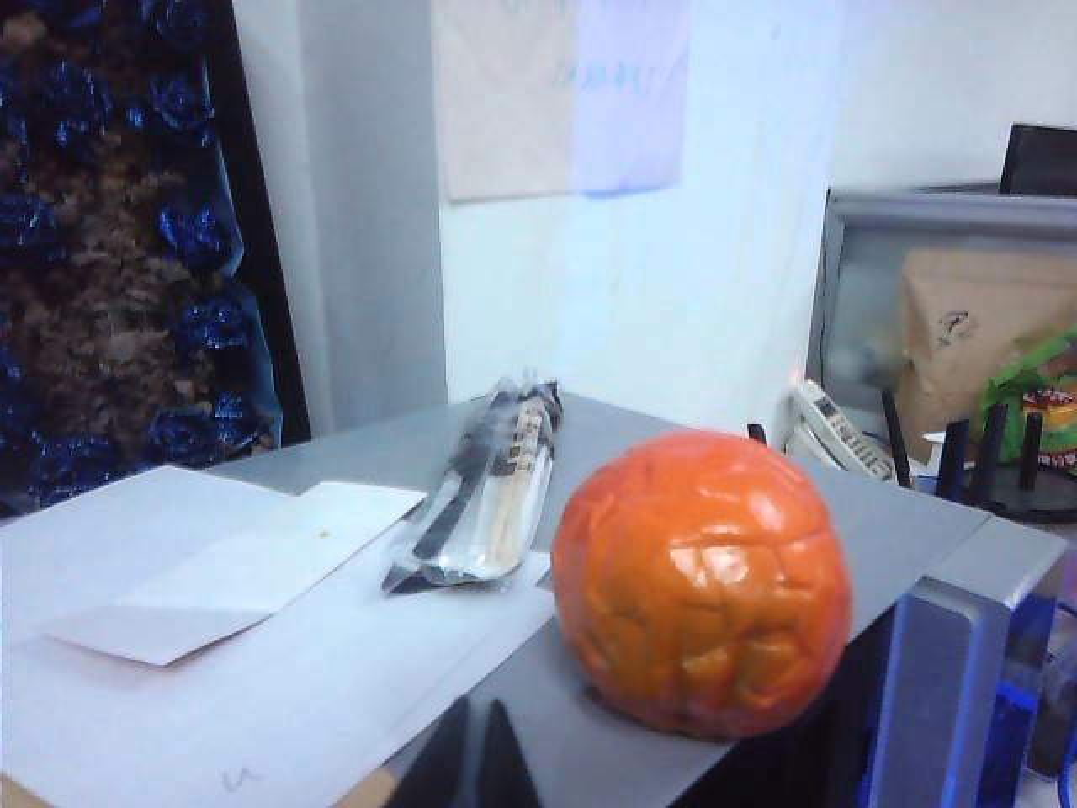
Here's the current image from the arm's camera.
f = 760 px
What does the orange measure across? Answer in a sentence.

My estimate is 0.070 m.

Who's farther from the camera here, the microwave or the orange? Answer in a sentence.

That would be the microwave.

